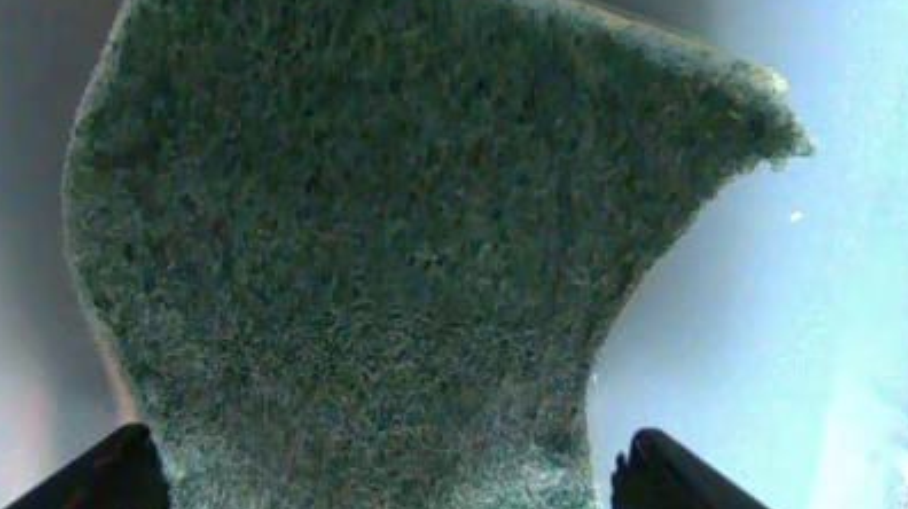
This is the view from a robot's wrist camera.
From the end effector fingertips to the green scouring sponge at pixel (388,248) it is 32 millimeters.
